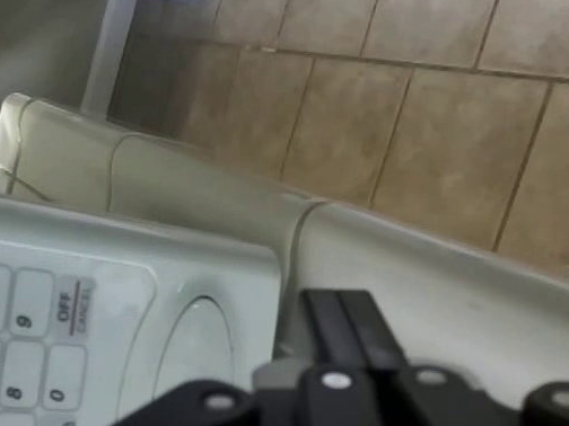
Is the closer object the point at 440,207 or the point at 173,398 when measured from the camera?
the point at 173,398

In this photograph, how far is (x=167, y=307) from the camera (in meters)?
0.23

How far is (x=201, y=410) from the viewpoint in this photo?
0.377 feet

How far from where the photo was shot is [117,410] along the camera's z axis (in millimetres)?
221

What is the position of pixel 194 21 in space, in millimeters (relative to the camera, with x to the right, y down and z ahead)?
(-264, -552, 2413)

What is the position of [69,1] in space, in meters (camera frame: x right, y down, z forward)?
(-0.638, -0.627, 2.431)

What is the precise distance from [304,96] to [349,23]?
193mm

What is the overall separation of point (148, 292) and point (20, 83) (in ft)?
7.70

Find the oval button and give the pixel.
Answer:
(193, 348)

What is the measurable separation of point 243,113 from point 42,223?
194.7cm

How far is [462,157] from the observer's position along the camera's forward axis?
61.36 inches

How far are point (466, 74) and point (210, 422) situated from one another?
154.1 centimetres

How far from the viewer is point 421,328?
0.23 metres

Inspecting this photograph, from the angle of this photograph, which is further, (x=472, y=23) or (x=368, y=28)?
(x=368, y=28)

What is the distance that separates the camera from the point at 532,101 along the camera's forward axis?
57.74 inches

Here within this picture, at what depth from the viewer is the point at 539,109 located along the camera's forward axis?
145.0cm

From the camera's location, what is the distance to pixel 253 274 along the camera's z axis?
0.842 ft

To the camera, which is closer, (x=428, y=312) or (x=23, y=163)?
(x=428, y=312)
